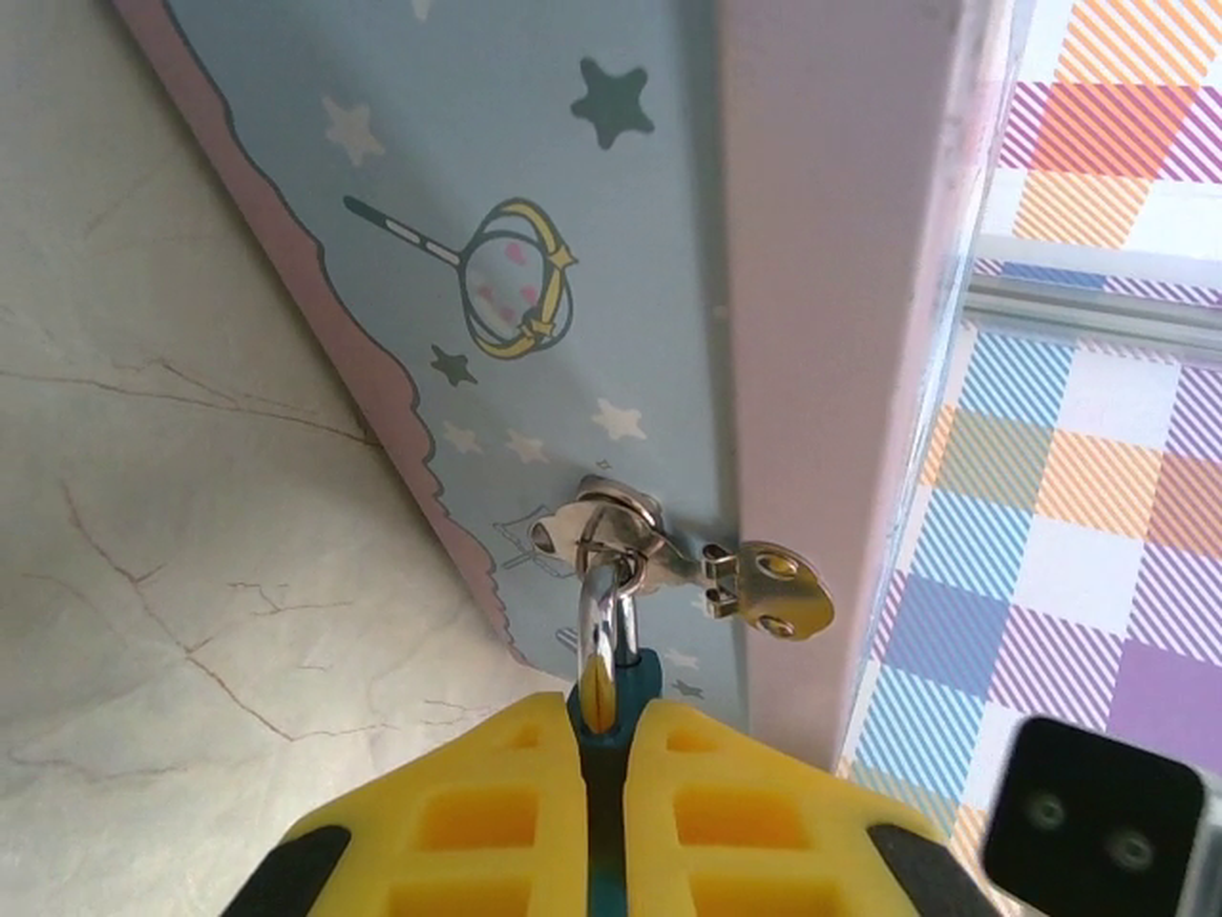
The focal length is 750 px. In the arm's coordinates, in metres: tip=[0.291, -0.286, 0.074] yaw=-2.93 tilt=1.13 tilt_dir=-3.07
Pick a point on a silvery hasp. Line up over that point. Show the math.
Silvery hasp: pixel (764, 583)
Where the gripper would land: (277, 610)
Gap right in the image ≈ 0.020 m
Gap up in the image ≈ 0.014 m
Image right, in the arm's axes = (cos(yaw), sin(yaw)) = (cos(-2.93), sin(-2.93)) = (-0.978, -0.210)
Image up, in the arm's axes = (-sin(yaw), cos(yaw)) = (0.210, -0.978)
Move = gap right × image right + gap up × image up = 0.020 × (-0.978, -0.210) + 0.014 × (0.210, -0.978) = (-0.017, -0.018) m
Goal = tip + move = (0.291, -0.286) + (-0.017, -0.018) = (0.274, -0.304) m
Length of the move = √((-0.017)² + (-0.018)²) = 0.025 m
Lined up already (within 0.02 m)? 0.025 ≥ 0.02, so no
